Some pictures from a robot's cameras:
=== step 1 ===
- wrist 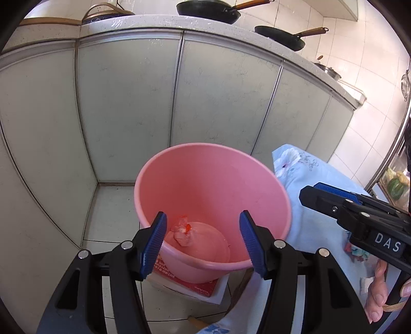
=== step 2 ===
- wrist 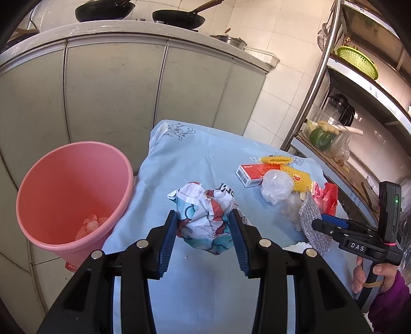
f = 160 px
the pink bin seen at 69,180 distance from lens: 24.7cm
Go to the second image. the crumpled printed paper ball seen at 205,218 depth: 11.5cm
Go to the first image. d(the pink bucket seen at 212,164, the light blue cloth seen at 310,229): 21.1cm
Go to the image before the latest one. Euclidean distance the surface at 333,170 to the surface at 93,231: 90.0cm
